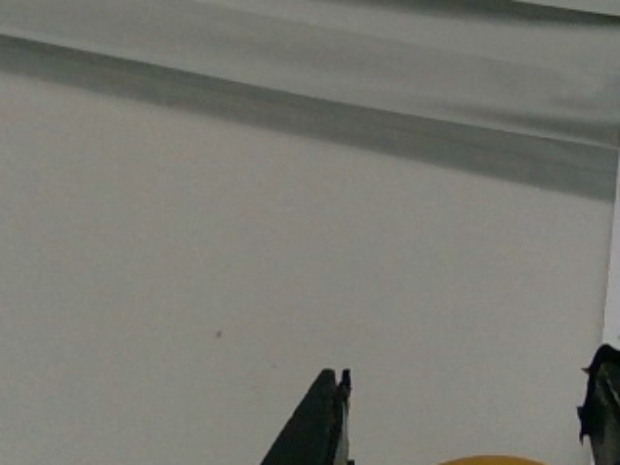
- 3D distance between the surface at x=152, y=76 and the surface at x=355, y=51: 10.6 in
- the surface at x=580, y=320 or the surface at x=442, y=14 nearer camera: the surface at x=442, y=14
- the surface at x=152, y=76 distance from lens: 36.2 in
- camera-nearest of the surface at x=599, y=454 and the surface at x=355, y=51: the surface at x=599, y=454
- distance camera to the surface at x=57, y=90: 36.0 in
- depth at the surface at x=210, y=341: 33.4 in
